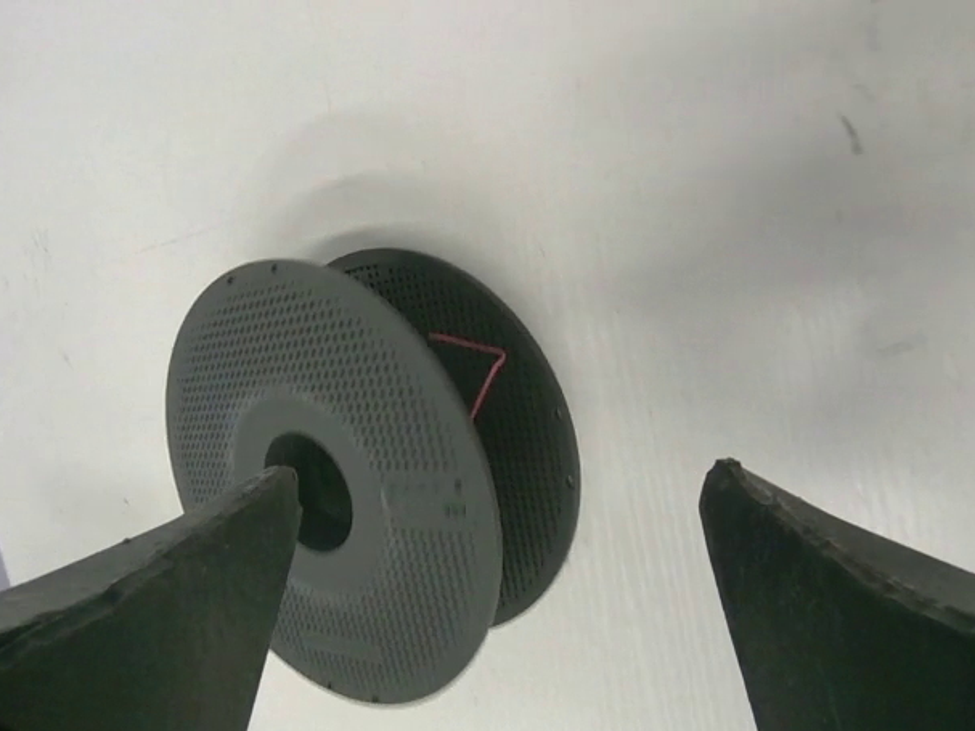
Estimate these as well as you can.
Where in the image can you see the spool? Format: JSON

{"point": [370, 420]}

